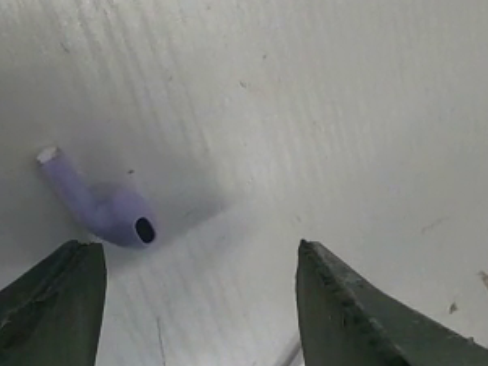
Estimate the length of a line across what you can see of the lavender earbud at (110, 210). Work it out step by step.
Actual size ≈ 3.3 cm
Opposite edges: (40, 174), (156, 233)
Size in pixels = √((156 - 40)² + (233 - 174)²) = 130 px
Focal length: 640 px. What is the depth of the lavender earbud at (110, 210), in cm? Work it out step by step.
Depth = focal length × actual size / size in pixels = 640 × 3.3 / 130 = 16.2 cm
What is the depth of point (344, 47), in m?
0.169
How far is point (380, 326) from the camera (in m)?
0.092
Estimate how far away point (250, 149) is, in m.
0.166
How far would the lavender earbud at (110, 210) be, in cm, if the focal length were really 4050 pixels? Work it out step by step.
Depth = focal length × actual size / size in pixels = 4050 × 3.3 / 130 = 102.8 cm
